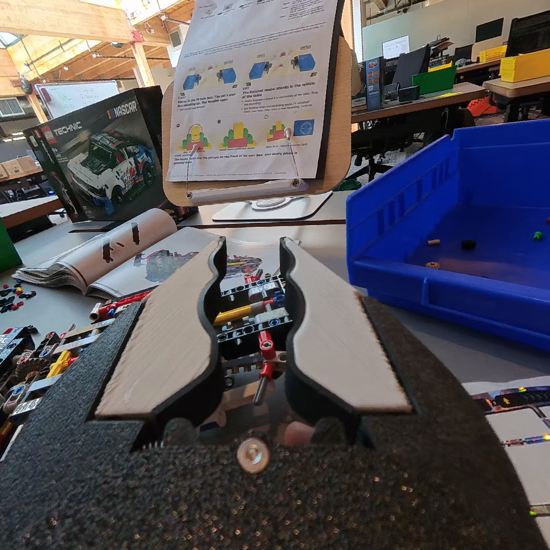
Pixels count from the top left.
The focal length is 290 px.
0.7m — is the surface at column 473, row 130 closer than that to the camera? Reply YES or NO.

YES

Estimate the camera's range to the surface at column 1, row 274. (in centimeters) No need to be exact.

55cm

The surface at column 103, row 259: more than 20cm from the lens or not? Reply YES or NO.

YES

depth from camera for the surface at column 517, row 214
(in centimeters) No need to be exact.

37cm

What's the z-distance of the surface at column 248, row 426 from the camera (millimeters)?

194mm

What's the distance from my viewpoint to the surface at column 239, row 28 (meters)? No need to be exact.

0.49m

